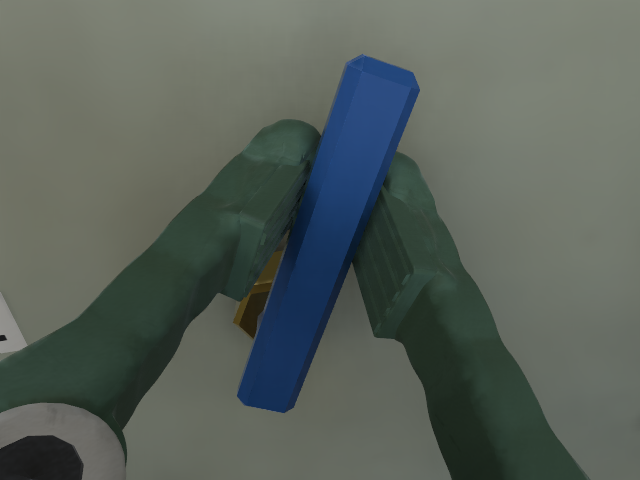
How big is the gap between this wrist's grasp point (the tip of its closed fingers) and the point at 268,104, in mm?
39

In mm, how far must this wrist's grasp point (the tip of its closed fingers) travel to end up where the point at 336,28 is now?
48

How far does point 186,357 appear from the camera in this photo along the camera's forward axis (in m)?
0.196

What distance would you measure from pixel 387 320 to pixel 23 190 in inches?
4.96

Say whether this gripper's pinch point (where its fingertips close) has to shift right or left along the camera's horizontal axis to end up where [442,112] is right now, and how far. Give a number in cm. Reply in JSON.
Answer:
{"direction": "right", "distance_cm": 3.5}

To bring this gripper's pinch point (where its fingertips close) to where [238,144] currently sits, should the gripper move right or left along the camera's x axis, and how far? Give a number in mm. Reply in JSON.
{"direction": "left", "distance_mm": 29}

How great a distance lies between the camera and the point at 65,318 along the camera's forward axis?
185 millimetres

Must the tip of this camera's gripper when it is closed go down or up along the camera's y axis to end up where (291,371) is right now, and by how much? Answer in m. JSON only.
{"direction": "down", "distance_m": 0.049}

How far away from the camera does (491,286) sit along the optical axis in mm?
191

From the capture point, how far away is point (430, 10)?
148mm

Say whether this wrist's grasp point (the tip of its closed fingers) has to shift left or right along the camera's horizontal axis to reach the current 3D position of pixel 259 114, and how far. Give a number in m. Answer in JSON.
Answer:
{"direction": "left", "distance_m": 0.022}

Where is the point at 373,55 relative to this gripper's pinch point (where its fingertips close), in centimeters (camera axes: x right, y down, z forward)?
(1.3, -4.0, 1.8)

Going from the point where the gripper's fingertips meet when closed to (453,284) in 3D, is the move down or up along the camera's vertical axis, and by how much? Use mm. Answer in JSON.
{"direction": "down", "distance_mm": 23}

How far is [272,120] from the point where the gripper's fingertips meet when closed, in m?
0.037

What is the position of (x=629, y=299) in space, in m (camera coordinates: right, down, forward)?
(0.118, 0.023, 0.197)

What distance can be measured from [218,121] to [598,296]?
6.04 inches

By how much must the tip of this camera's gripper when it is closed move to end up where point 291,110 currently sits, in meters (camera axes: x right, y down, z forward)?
(-0.012, -0.025, 0.023)

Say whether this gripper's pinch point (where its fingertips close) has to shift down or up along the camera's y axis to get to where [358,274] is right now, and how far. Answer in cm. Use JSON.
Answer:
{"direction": "down", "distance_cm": 2.3}

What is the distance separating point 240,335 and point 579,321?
0.131 meters

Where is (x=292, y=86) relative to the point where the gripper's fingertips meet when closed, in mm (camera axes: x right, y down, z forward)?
(-11, -31, 20)
